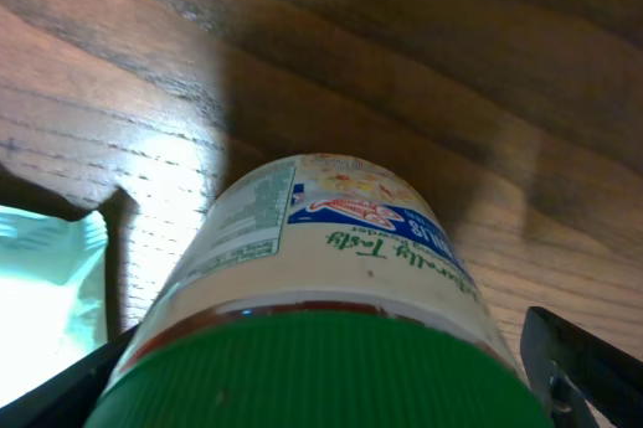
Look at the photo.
**If something were placed exactly halfway between the cream-labelled round jar at column 335, row 231 and the pale mint foil packet at column 0, row 305, would it appear to the right of the cream-labelled round jar at column 335, row 231?**
no

**If I'm looking into the lens and want the cream-labelled round jar at column 335, row 231 moved next to the pale mint foil packet at column 0, row 305, do I move it to my right or left?**
right

**If the two were slid sideways, each keeping its distance from the camera, until they overlapped in the picture, which of the cream-labelled round jar at column 335, row 231 or the pale mint foil packet at column 0, row 305 would be on top?**
the cream-labelled round jar

**When painting this scene from back to front, would the cream-labelled round jar at column 335, row 231 be painted before the pale mint foil packet at column 0, row 305?**
no

**Sweeping upward from the bottom border of the picture, would the cream-labelled round jar at column 335, row 231 be reached after the pale mint foil packet at column 0, row 305?**
yes

